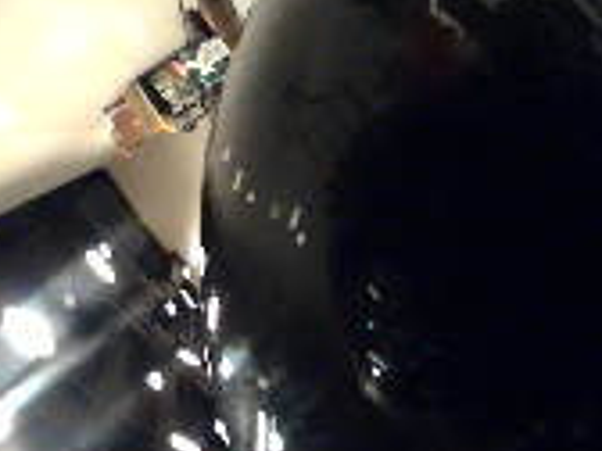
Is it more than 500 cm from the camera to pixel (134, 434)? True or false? false
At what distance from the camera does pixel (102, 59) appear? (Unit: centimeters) Maybe 117.8 cm.
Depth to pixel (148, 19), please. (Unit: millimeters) Around 1114 mm.
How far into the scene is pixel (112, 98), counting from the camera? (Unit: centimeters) That's 179.4 cm.
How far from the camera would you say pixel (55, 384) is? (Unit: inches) Close to 74.8 in.
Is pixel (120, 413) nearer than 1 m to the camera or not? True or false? false
